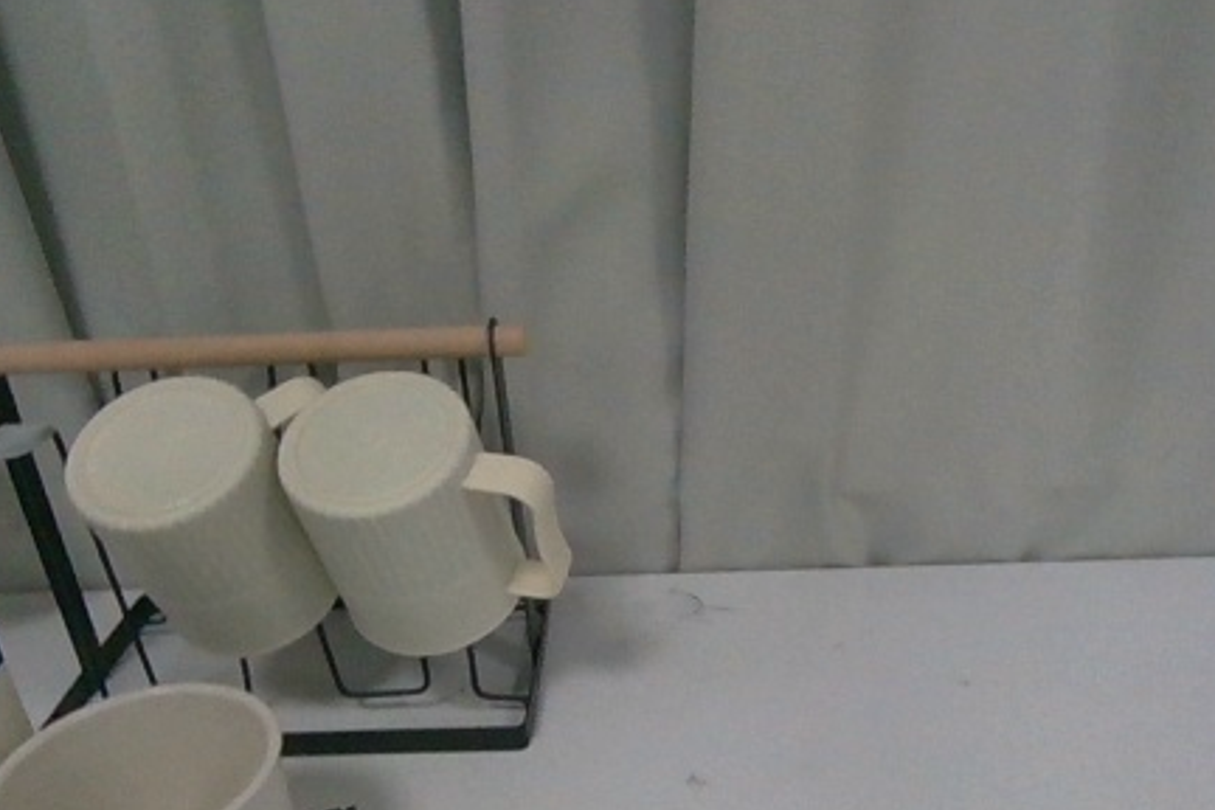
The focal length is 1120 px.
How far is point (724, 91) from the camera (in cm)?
47.0
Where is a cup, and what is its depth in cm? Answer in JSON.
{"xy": [172, 465], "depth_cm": 41.7}
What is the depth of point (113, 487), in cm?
41.1
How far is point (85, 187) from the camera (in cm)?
49.9
